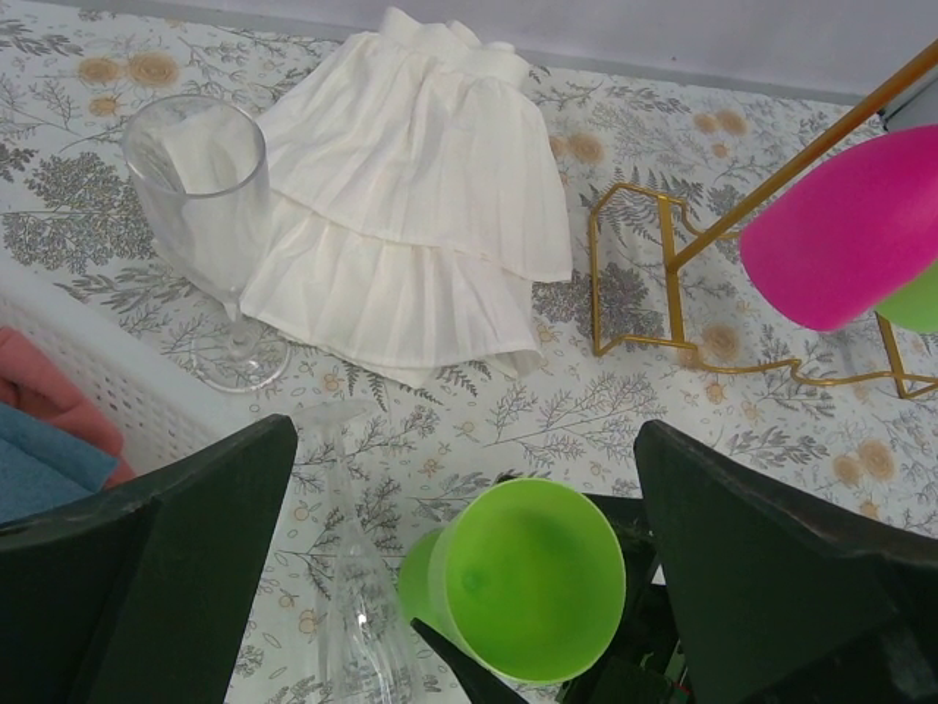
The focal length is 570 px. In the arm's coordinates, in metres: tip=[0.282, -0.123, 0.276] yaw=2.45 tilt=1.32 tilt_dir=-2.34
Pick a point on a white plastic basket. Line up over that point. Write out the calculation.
White plastic basket: at (167, 414)
Going straight down, the gripper lands at: (354, 547)
Error right in the picture ≈ -0.111 m
Error up in the picture ≈ 0.054 m
Picture right, in the arm's axes = (cos(yaw), sin(yaw)) = (cos(2.45), sin(2.45)) = (-0.770, 0.638)
Picture up, in the arm's axes = (-sin(yaw), cos(yaw)) = (-0.638, -0.770)
Move = error right · picture right + error up · picture up = -0.111 · (-0.770, 0.638) + 0.054 · (-0.638, -0.770) = (0.051, -0.112) m
Target = tip + move = (0.282, -0.123) + (0.051, -0.112) = (0.333, -0.235) m
Distance to move = √(0.051² + (-0.112)²) = 0.123 m
Lined up before moving (within 0.02 m)? 0.123 ≥ 0.02, so no
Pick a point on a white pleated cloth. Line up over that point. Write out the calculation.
White pleated cloth: at (421, 211)
Going straight down, the gripper lands at: (354, 547)
Error right in the picture ≈ 0.025 m
Error up in the picture ≈ 0.241 m
Picture right, in the arm's axes = (cos(yaw), sin(yaw)) = (cos(2.45), sin(2.45)) = (-0.770, 0.638)
Picture up, in the arm's axes = (-sin(yaw), cos(yaw)) = (-0.638, -0.770)
Move = error right · picture right + error up · picture up = 0.025 · (-0.770, 0.638) + 0.241 · (-0.638, -0.770) = (-0.173, -0.170) m
Target = tip + move = (0.282, -0.123) + (-0.173, -0.170) = (0.109, -0.293) m
Distance to move = √((-0.173)² + (-0.170)²) = 0.243 m
Lined up before moving (within 0.02 m)? 0.243 ≥ 0.02, so no
